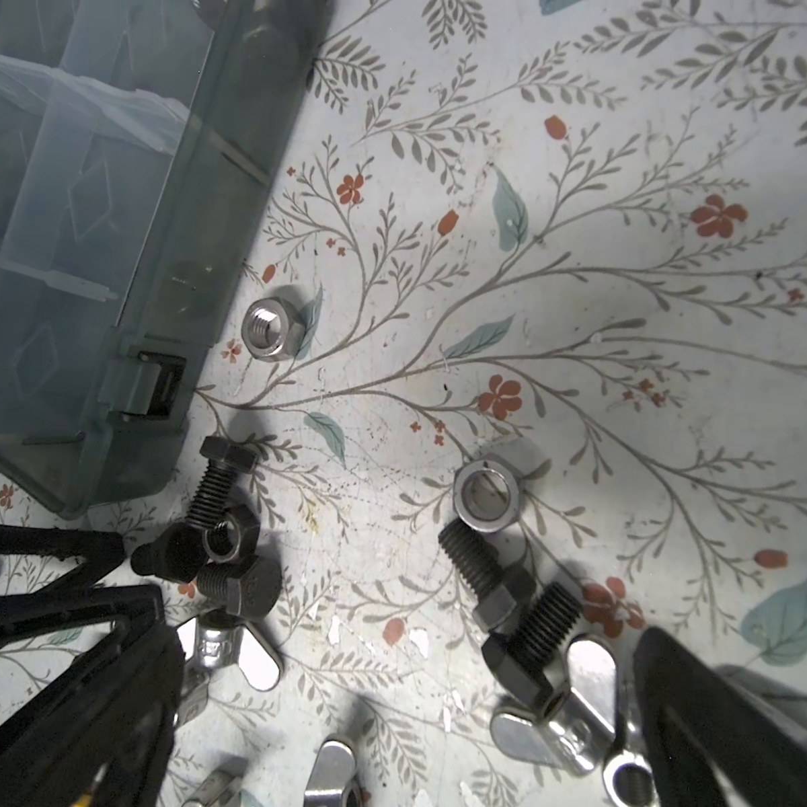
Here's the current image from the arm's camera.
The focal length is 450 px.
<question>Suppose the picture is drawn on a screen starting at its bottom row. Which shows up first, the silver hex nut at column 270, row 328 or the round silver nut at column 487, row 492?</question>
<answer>The round silver nut.</answer>
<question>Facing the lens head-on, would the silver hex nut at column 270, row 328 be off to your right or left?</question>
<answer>Right.</answer>
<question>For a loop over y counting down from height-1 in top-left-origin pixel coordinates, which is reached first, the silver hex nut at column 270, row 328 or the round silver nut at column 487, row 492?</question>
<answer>The round silver nut.</answer>
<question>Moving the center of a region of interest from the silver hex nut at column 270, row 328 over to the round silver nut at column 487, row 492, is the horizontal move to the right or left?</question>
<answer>Right.</answer>
